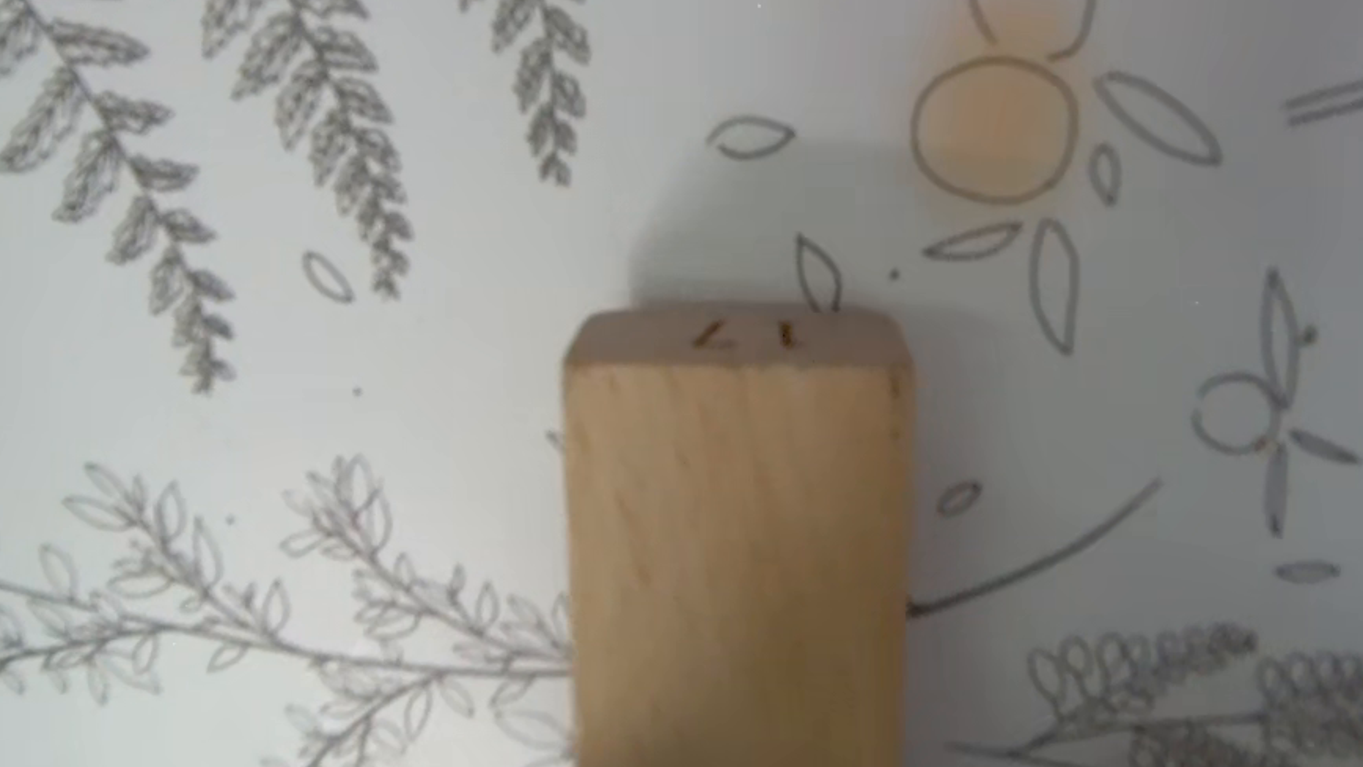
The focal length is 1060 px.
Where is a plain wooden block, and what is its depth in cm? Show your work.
Location: (741, 415)
Edges: (577, 762), (898, 762)
Span in the image = 898 - 577 = 321 px
Actual span ≈ 2.5 cm
Depth = focal length · actual span / span in the image = 1060 · 2.5 / 321 = 8.3 cm
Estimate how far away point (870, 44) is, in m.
0.087
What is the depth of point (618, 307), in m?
0.094
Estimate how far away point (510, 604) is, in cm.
10.1
